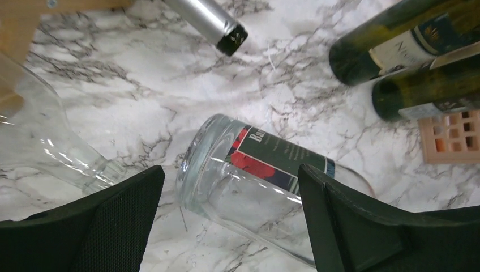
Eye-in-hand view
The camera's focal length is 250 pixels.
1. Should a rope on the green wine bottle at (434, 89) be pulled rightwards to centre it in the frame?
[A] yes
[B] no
[B]
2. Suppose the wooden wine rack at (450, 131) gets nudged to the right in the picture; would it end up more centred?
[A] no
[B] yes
[A]
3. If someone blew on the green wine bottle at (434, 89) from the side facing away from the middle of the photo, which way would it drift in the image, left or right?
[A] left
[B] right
[A]
